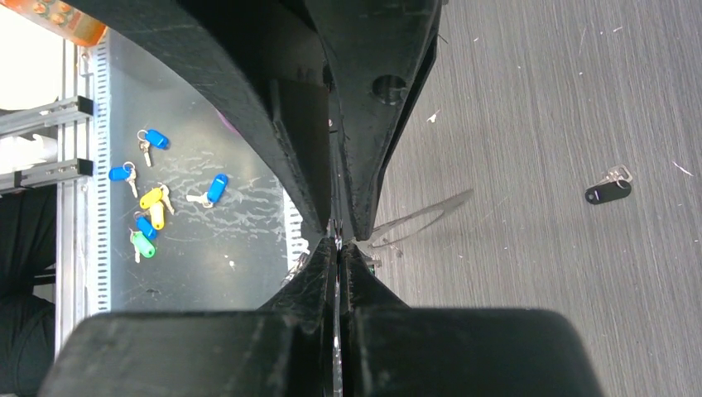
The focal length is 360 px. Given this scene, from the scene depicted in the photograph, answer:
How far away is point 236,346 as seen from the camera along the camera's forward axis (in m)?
0.032

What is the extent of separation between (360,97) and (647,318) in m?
0.500

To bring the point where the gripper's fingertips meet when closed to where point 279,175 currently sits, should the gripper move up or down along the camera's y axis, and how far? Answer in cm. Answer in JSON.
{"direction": "up", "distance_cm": 2.7}

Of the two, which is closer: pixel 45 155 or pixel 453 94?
pixel 453 94

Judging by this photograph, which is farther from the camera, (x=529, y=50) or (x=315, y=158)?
(x=529, y=50)

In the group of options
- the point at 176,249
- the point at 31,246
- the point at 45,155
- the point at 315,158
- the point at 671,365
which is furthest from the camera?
the point at 31,246

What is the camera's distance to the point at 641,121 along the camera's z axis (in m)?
0.426

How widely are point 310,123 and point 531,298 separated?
0.432 meters

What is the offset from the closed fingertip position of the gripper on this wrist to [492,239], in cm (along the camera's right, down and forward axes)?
(19.1, 2.9, 31.1)

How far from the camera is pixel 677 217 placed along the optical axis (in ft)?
1.342

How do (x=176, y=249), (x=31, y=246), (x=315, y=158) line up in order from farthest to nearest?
1. (x=31, y=246)
2. (x=176, y=249)
3. (x=315, y=158)

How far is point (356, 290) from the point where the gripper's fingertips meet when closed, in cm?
6.1

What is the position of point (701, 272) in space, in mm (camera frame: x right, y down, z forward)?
(400, 78, 399)

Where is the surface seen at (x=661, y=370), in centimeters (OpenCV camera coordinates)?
(35.7, 19.1, 40.2)

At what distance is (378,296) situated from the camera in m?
0.086

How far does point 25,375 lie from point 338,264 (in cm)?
86.8

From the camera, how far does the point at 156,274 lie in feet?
1.932

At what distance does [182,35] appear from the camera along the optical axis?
68 millimetres

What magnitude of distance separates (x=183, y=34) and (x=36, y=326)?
2.997ft

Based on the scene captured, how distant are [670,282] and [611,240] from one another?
0.241 feet

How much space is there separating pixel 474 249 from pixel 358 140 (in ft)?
1.343

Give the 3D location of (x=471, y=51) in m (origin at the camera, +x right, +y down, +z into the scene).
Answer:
(0.170, -0.207, 0.486)

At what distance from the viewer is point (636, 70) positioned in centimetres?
43.2

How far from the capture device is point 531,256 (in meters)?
0.447

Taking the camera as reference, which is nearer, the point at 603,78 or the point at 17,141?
the point at 603,78

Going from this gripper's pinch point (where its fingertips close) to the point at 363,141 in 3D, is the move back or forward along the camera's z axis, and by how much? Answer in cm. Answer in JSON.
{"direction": "back", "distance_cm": 5.2}

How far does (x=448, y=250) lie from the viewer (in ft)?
1.553
